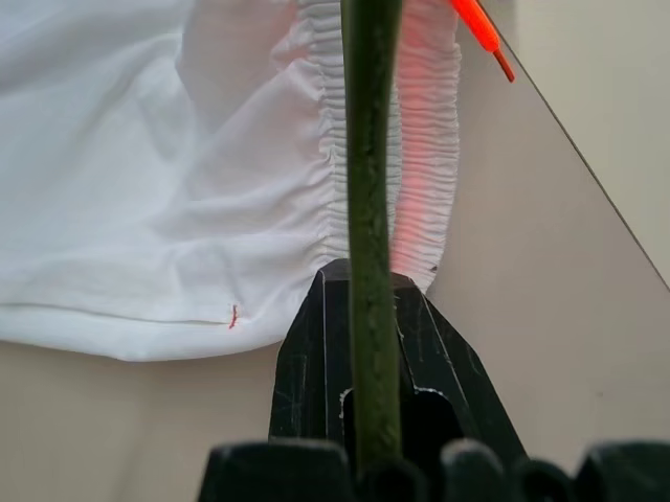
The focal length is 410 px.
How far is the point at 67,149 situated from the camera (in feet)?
0.64

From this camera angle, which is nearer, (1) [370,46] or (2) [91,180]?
(1) [370,46]

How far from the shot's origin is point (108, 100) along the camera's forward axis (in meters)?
0.20

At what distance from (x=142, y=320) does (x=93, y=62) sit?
6.01 inches

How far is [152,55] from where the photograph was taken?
0.21 meters

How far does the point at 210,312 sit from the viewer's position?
14.9cm

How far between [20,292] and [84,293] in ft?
0.10

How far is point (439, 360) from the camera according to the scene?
0.06 m

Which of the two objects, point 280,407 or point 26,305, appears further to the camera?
point 26,305

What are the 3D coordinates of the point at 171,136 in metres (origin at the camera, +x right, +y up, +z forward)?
(-0.072, 0.051, 0.190)

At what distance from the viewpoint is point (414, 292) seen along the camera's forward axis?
0.07 m

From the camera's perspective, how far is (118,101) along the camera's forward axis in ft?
0.66

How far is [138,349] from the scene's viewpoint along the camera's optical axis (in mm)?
161

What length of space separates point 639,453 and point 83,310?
178 mm

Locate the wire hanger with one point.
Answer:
(369, 209)

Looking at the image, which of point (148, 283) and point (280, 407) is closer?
point (280, 407)

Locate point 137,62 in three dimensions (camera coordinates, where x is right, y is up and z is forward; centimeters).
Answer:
(-9.5, 9.2, 20.6)
